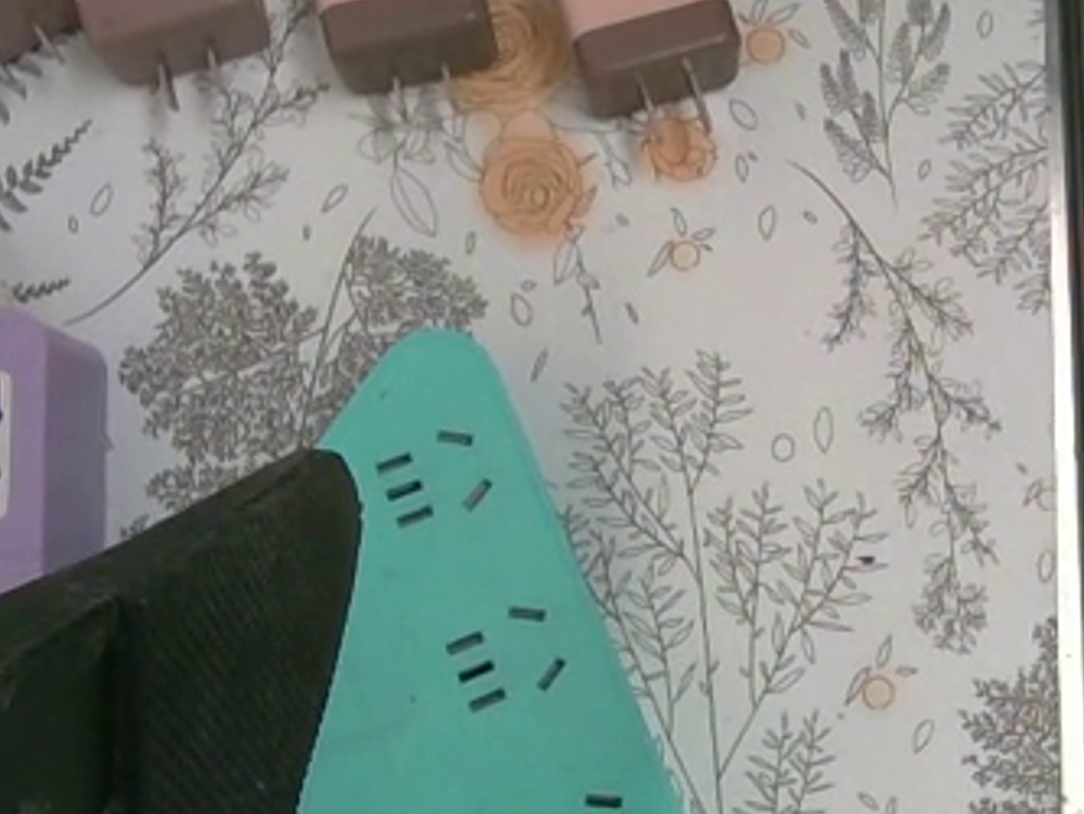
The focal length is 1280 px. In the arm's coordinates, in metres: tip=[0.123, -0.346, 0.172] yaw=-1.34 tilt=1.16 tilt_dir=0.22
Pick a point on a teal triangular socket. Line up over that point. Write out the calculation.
Teal triangular socket: pixel (489, 714)
Going straight down, the gripper lands at: (727, 593)
Gap right in the image ≈ -0.050 m
Gap up in the image ≈ -0.028 m
Image right, in the arm's axes = (cos(yaw), sin(yaw)) = (cos(-1.34), sin(-1.34)) = (0.229, -0.973)
Image up, in the arm's axes = (-sin(yaw), cos(yaw)) = (0.973, 0.229)
Move = gap right · image right + gap up · image up = -0.050 · (0.229, -0.973) + (-0.028) · (0.973, 0.229) = (-0.039, 0.042) m
New position = tip + move = (0.123, -0.346) + (-0.039, 0.042) = (0.084, -0.304) m
Distance to move = √((-0.039)² + 0.042²) = 0.057 m
Lined up to begin with (within 0.02 m)? 0.057 ≥ 0.02, so no
